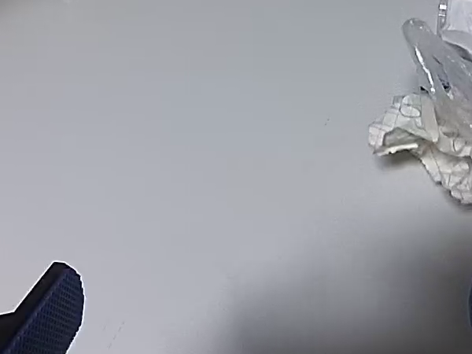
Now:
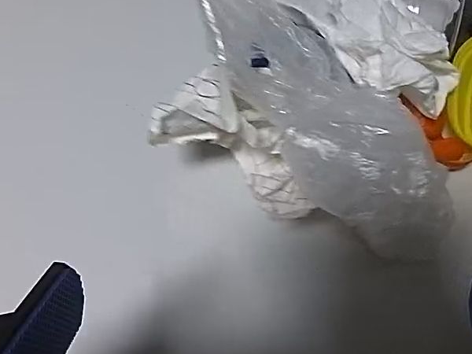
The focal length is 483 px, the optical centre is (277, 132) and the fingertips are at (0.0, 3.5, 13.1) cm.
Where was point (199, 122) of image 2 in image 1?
[410, 135]
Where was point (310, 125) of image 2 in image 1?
out of view
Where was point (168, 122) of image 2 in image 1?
[388, 137]
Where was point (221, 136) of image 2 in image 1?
[420, 145]
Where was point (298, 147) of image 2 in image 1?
out of view
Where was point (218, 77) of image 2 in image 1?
[420, 102]
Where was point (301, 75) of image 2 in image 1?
out of view
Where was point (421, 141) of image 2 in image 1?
out of view
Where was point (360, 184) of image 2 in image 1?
out of view
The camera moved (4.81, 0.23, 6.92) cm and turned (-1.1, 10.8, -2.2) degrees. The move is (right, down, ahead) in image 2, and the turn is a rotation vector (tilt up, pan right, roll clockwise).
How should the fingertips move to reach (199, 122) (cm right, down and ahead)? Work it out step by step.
Match in image 1: (410, 135)
Lens distortion: small
Corrected for the turn = (410, 135) rotated by (1.1, -10.8, 2.2) degrees = (316, 129)
Disparity in x = 316 - 199 = 117 px
Pixels from centre = 316 - 277 = 39 px
Depth = (focal length * move right - pixels from centre * move ahead) / disparity = (483 * 4.81 - 39 * 6.92) / 117 = (2323.23 - 269.88) / 117 = 2053.35 / 117 = 17.6 cm
Right of the camera = (x - centre x) * depth / focal length = (199 - 277) * 17.6 / 483 = -2.8 cm
Down from the camera = (y - centre y) * depth / focal length = (122 - 132) * 17.6 / 483 = -0.4 cm
From the fingertips = (right, down, depth) - fingertips = (-2.8, -0.4, 17.6) - (0.0, 3.5, 13.1) = (-2.8, -3.9, 4.5) cm
Between the fingers? no
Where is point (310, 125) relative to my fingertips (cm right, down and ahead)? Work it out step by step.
Match in image 1: out of view, so can't triangulate
Estimated depth: about 15.5 cm
Right of the camera = (x - centre x) * depth / focal length = (310 - 277) * 15.5 / 483 = 1.1 cm
Down from the camera = (y - centre y) * depth / focal length = (125 - 132) * 15.5 / 483 = -0.2 cm
From the fingertips = (right, down, depth) - fingertips = (1.1, -0.2, 15.5) - (0.0, 3.5, 13.1) = (1.1, -3.7, 2.4) cm
Between the fingers? no
